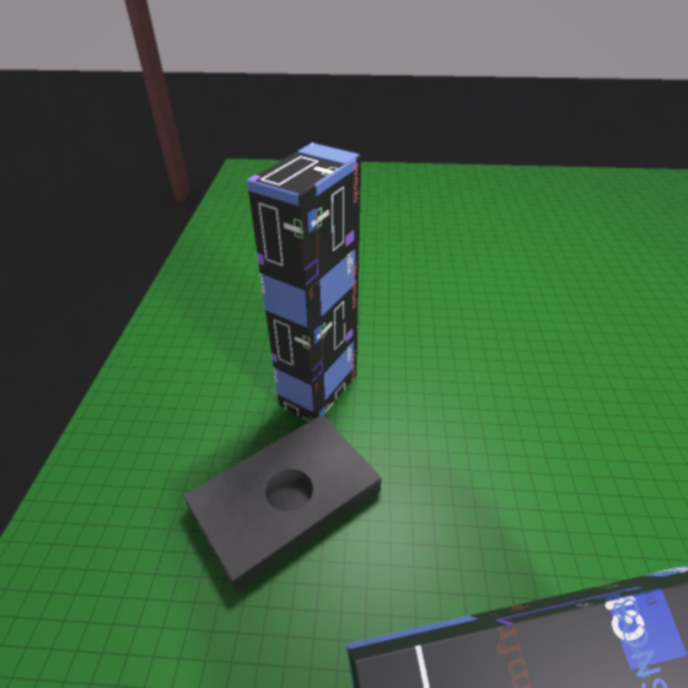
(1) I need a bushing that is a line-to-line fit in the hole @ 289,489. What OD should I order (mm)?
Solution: 32 mm.
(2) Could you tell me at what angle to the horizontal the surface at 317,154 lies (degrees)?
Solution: 0 deg.
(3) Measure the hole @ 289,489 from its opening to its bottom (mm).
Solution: 15 mm.
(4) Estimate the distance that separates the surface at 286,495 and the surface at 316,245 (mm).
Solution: 174 mm.
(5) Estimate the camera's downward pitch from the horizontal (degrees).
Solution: 43 deg.
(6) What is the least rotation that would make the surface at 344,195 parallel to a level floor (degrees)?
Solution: 90 deg.
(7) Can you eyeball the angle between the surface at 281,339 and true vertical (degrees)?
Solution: 0 deg.
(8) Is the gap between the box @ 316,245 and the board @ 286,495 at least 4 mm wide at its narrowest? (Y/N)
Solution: Y.
